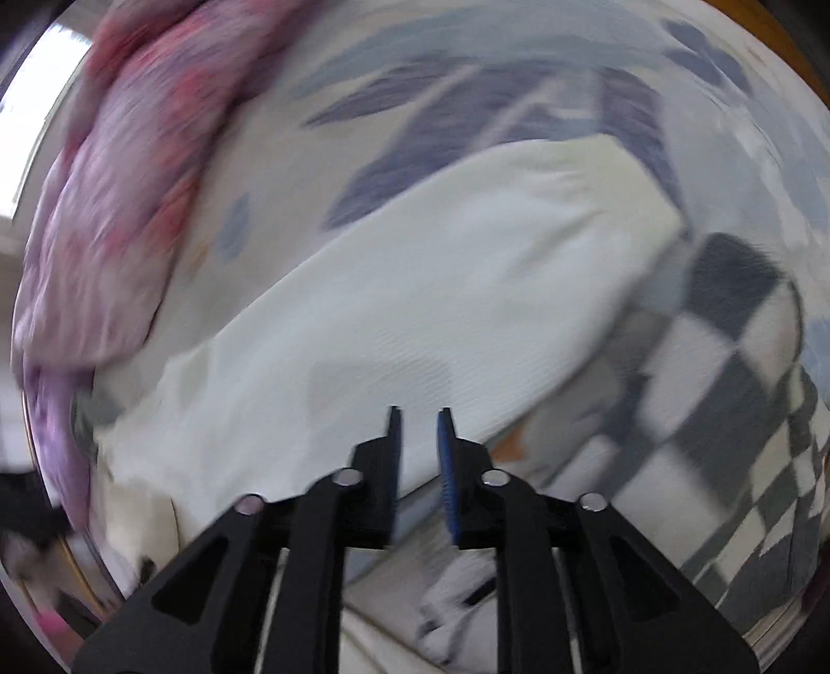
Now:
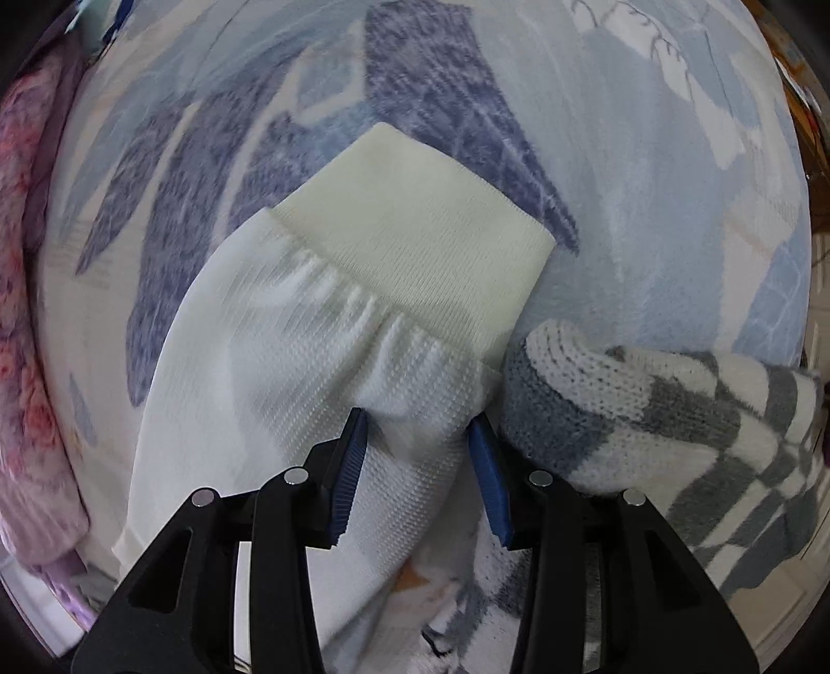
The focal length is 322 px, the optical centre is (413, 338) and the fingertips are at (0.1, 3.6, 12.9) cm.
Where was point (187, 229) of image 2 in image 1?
[448, 134]
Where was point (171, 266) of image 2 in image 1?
[426, 149]
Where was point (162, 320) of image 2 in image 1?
[405, 175]
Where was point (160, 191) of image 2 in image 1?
[427, 105]
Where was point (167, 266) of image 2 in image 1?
[420, 148]
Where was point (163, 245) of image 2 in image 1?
[418, 136]
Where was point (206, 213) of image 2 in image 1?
[468, 132]
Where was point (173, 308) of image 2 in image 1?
[424, 171]
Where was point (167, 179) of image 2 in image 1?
[436, 100]
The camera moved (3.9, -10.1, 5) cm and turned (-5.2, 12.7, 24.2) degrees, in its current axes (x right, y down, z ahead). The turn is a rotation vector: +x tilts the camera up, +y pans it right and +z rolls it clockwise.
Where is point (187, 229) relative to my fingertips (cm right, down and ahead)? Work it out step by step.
Same point in image 1: (448, 134)
Lens distortion: too large to triangulate
Depth: about 13.8 cm
Right of the camera: about -12.6 cm
Down from the camera: about -6.1 cm
Offset = (right, down, depth) - fingertips = (-12.6, -6.1, 13.8) - (0.1, 3.6, 12.9) = (-12.7, -9.7, 0.9) cm
Between the fingers? no
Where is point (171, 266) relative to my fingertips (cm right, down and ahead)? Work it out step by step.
Same point in image 1: (426, 149)
Lens distortion: too large to triangulate
Depth: about 14.1 cm
Right of the camera: about -13.7 cm
Down from the camera: about -4.1 cm
Offset = (right, down, depth) - fingertips = (-13.7, -4.1, 14.1) - (0.1, 3.6, 12.9) = (-13.8, -7.7, 1.2) cm
Between the fingers? no
